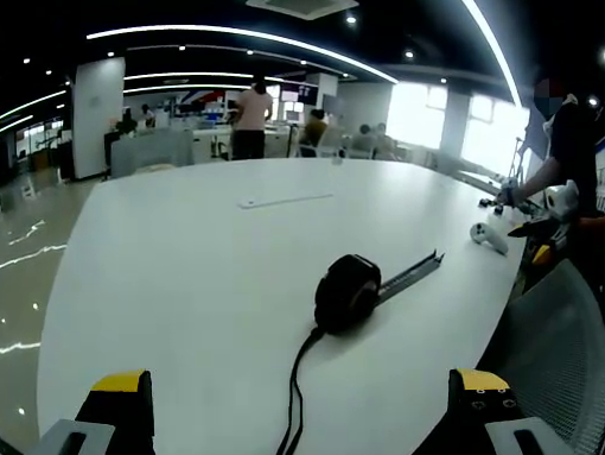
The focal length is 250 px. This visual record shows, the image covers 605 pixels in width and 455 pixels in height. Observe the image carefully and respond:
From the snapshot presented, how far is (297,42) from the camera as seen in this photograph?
151.80 inches

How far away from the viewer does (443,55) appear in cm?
353.0

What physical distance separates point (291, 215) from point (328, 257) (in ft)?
0.638

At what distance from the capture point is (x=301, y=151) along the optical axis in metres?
3.378

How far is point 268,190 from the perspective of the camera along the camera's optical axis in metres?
0.769

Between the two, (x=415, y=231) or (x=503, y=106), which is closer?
(x=415, y=231)

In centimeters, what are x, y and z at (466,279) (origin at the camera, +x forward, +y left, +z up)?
(41.5, -32.4, -9.6)

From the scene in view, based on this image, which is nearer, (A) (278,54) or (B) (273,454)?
(B) (273,454)

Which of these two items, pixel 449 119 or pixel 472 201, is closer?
pixel 472 201

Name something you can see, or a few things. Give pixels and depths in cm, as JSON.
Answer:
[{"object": "tape measure", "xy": [348, 292], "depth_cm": 25.9}]

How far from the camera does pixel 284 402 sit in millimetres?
195

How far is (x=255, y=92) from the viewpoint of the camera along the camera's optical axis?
2842 mm

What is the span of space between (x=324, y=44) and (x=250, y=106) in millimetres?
2895

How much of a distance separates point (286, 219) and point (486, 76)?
5468mm

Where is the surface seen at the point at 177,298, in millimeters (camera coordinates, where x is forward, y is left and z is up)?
(305, 171, -93)

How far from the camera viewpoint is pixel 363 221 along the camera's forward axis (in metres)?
0.618

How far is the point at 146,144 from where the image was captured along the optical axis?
1.023 m

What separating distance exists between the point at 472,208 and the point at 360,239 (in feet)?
2.633
